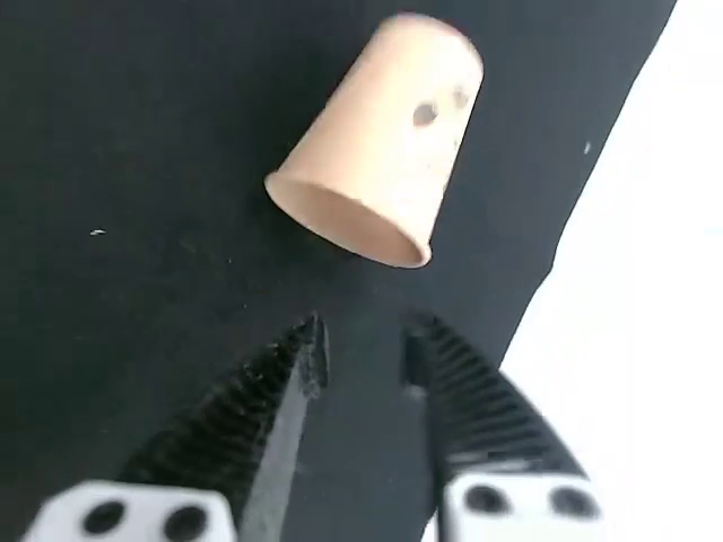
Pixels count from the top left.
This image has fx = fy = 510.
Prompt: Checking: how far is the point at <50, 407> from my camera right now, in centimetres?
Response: About 19.7 cm.

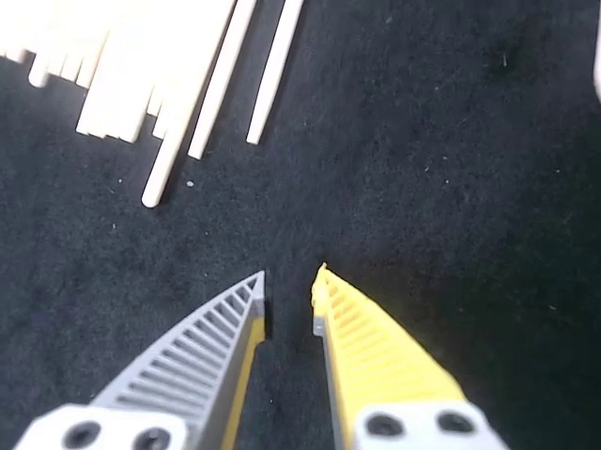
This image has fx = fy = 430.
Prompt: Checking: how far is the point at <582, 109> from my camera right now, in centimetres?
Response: About 13.6 cm.

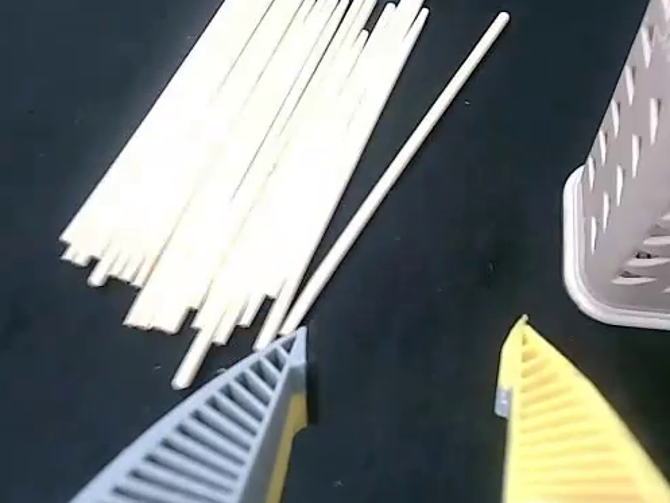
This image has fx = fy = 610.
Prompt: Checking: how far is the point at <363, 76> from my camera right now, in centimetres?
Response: About 29.1 cm.

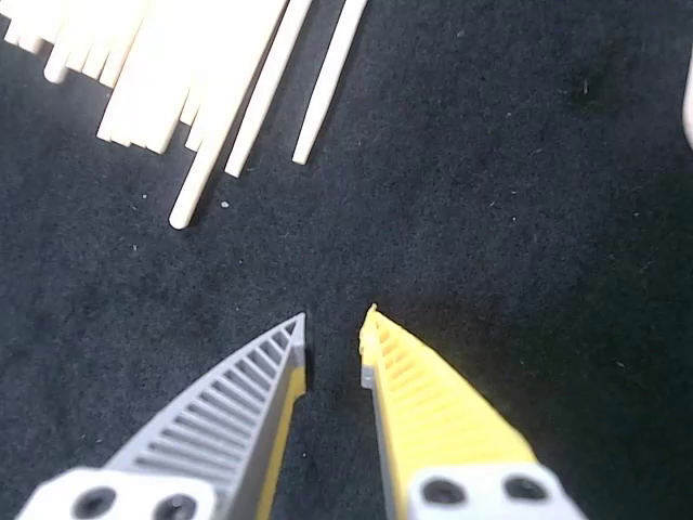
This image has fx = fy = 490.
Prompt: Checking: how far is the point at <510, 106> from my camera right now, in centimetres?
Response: About 14.6 cm.

